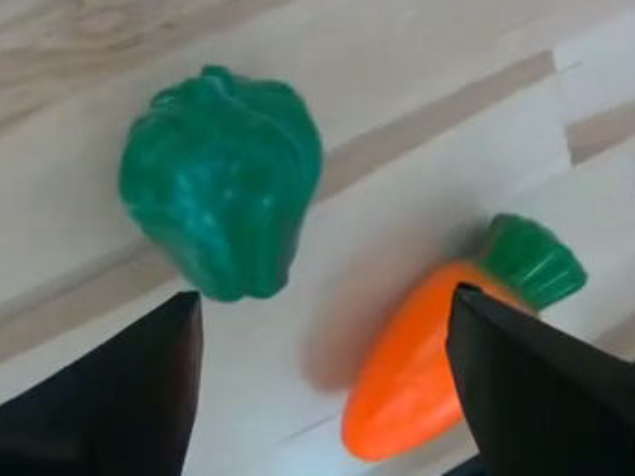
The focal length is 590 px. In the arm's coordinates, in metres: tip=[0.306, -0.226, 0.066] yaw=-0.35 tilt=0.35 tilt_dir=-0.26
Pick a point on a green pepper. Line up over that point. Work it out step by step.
Green pepper: pixel (219, 181)
Where the gripper would land: (263, 254)
Offset right in the image ≈ -0.010 m
Offset up in the image ≈ 0.019 m
Image right, in the arm's axes = (cos(yaw), sin(yaw)) = (cos(-0.35), sin(-0.35)) = (0.939, -0.343)
Image up, in the arm's axes = (-sin(yaw), cos(yaw)) = (0.343, 0.939)
Move = offset right × image right + offset up × image up = -0.010 × (0.939, -0.343) + 0.019 × (0.343, 0.939) = (-0.003, 0.021) m
New position = tip + move = (0.306, -0.226) + (-0.003, 0.021) = (0.303, -0.205) m
Distance to move = √((-0.003)² + 0.021²) = 0.021 m
Lined up to begin with (within 0.02 m)? 0.021 ≥ 0.02, so no
